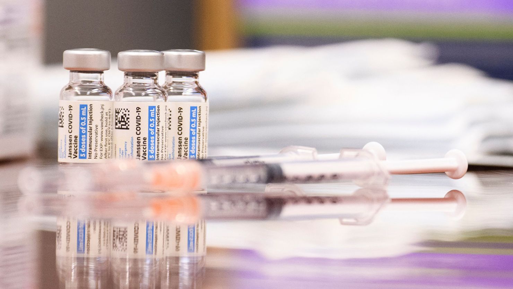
[request] Is the syringe plunger rod at (431, 166) in excess of 10 cm from the lens? Return a boolean.
[reply] true
[request] which one closer to camera, point (11, 103) or the vaccine vial at (85, 109)?
[reply] vaccine vial at (85, 109)
[request] How far does the camera sit from point (31, 20), in cm?
[reply] 33.1
